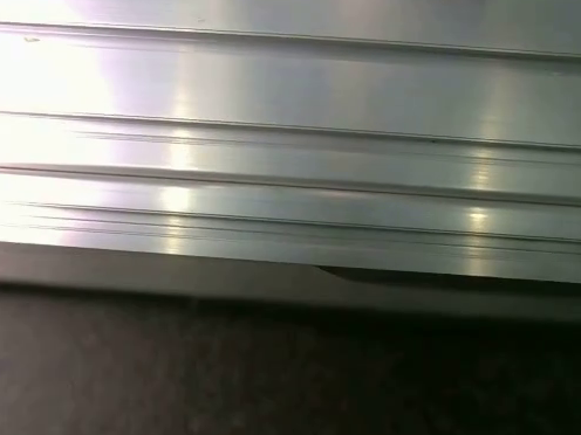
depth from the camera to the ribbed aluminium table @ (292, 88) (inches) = 7.9
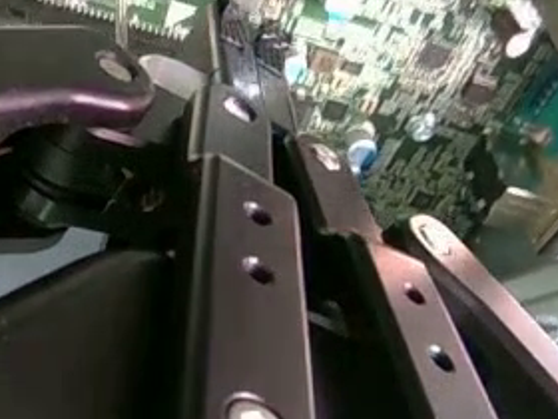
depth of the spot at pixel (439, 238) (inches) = 5.5
